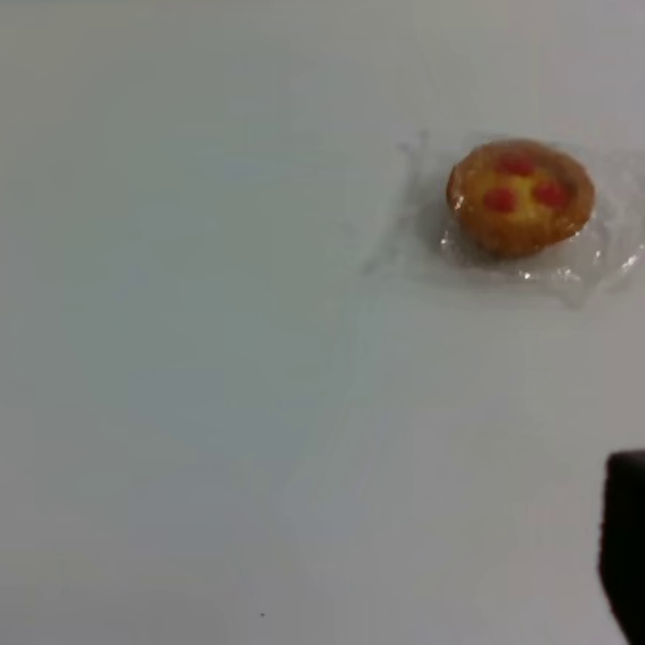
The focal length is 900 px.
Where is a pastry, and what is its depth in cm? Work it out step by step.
Location: (521, 197)
Edge pixels: (458, 226), (579, 163)
Span in the image = sqrt((579 - 458)^2 + (226 - 163)^2) = 136 px
Physical span ≈ 7.5 cm
Distance = focal length * physical span / span in the image = 900 * 7.5 / 136 = 49.6 cm
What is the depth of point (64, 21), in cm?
65.7
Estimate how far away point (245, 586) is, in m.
0.379
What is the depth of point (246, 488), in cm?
40.8
